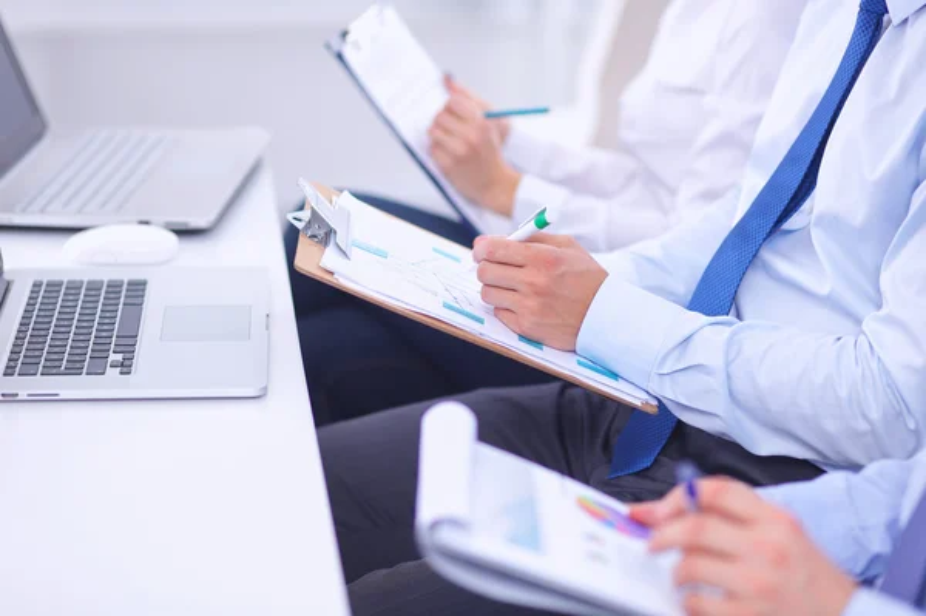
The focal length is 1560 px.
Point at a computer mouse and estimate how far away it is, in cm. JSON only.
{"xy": [122, 246], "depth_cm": 134.6}
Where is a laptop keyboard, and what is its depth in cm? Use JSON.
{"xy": [101, 173], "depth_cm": 156.0}
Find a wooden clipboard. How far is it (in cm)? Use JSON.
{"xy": [324, 277], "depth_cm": 120.6}
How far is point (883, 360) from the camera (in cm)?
117.2
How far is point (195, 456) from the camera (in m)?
1.093
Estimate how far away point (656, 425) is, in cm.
130.9
